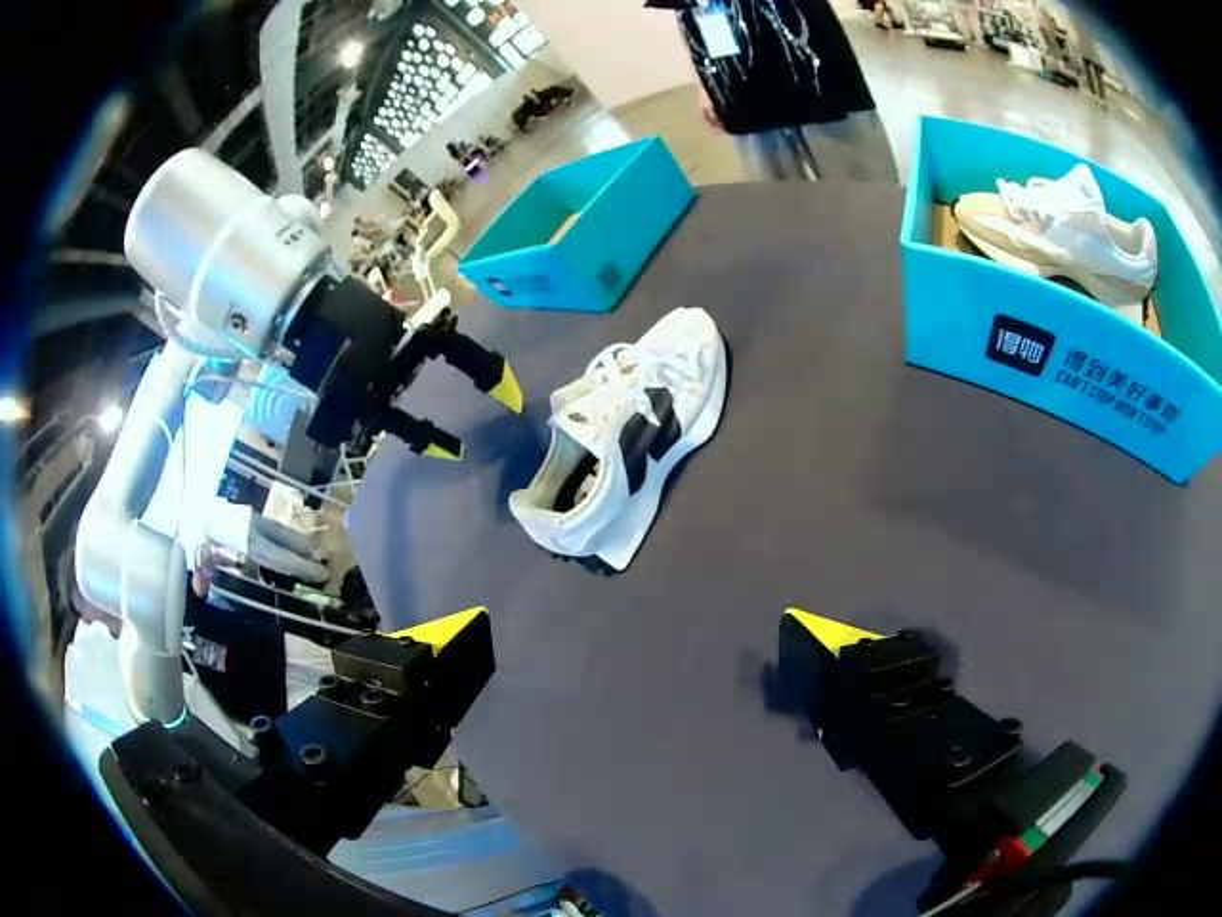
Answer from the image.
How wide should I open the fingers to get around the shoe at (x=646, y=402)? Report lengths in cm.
Close to 12.7 cm.
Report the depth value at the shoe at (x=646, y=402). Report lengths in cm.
I'd estimate 35.3 cm.
